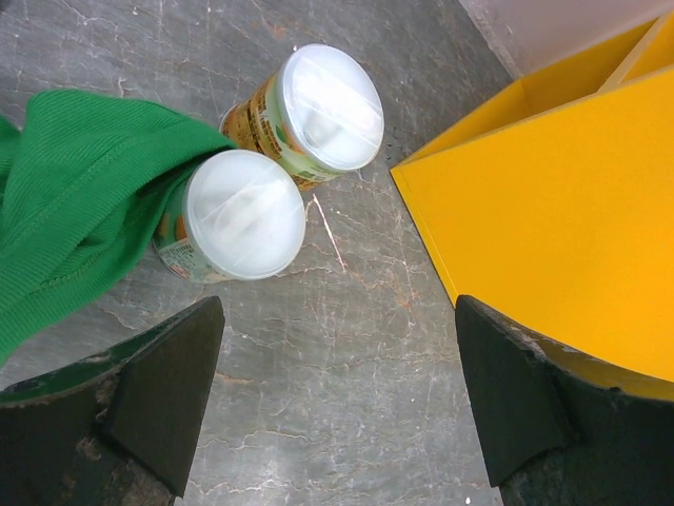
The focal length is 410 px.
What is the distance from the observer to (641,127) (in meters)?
0.250

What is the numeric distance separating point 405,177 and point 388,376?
7.11 inches

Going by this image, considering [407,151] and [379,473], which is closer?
[379,473]

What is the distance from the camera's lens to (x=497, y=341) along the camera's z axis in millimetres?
106

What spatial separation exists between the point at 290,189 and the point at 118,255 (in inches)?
3.75

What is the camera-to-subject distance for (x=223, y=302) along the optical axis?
0.880ft

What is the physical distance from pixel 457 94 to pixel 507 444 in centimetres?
46.7

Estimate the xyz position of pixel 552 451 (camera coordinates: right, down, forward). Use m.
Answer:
(0.041, 0.039, 0.079)

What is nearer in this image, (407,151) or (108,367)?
(108,367)

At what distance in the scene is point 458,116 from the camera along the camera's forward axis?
0.487 metres

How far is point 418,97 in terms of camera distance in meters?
0.439

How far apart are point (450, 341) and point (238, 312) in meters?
0.239

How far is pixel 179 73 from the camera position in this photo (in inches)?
10.52

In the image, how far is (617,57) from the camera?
0.484 m

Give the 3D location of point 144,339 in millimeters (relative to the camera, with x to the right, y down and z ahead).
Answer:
(-50, 22, 104)

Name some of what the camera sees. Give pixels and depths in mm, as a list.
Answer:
- green cloth [74,200]: 184 mm

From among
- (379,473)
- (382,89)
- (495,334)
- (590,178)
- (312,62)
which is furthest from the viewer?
(382,89)

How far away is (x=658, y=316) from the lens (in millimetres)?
303
